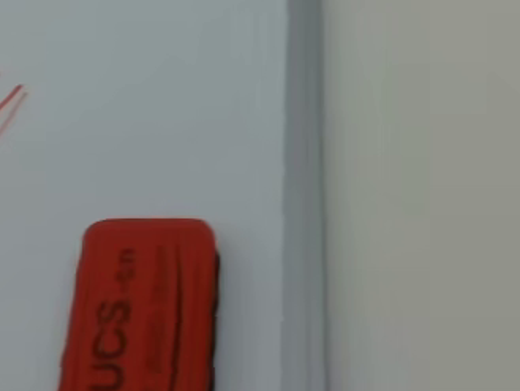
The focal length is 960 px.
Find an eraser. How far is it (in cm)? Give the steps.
Location: (135, 344)
Endpoints: (66, 339), (213, 350)
Span in the image = √((213 − 66)² + (350 − 339)²) = 147 px
True span ≈ 5.8 cm
Depth = focal length × true span / span in the image = 960 × 5.8 / 147 = 37.9 cm
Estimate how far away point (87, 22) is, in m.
0.522
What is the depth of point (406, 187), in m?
0.441
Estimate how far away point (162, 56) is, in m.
0.502
